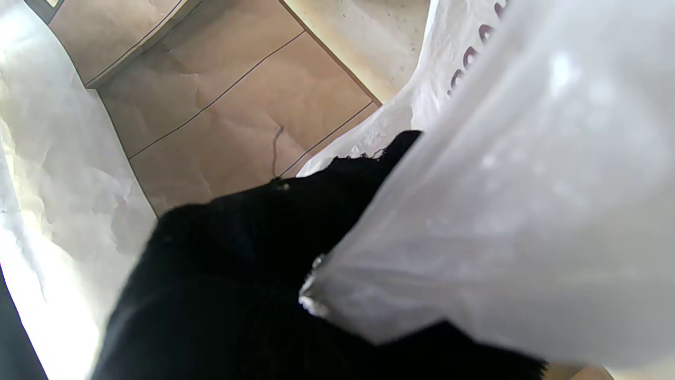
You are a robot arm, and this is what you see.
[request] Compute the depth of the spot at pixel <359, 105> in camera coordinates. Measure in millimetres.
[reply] 533 mm
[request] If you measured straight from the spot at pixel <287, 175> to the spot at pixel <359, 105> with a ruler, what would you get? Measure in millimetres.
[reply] 186 mm
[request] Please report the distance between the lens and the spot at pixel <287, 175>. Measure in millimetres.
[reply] 529 mm
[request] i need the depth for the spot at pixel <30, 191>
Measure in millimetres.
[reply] 596 mm
